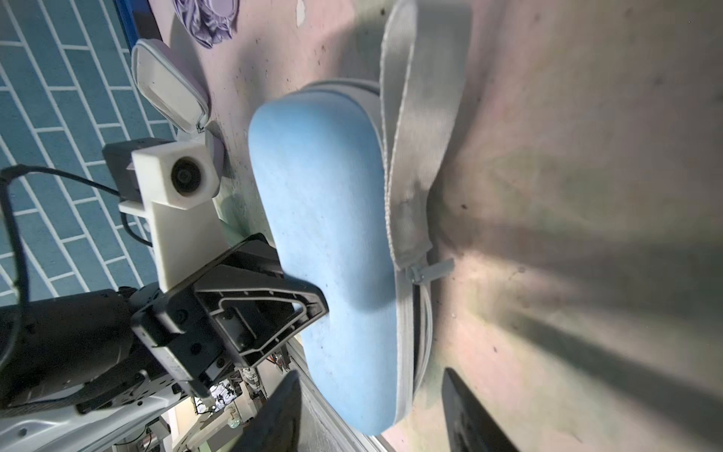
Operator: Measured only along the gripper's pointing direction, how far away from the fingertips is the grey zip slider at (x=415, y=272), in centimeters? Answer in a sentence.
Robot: The along-axis distance from the fingertips to the grey zip slider at (x=415, y=272) works out to 2.0 centimeters.
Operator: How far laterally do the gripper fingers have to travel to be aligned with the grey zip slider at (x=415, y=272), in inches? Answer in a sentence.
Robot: The sideways correction needed to align the end effector with the grey zip slider at (x=415, y=272) is 0.7 inches to the right.
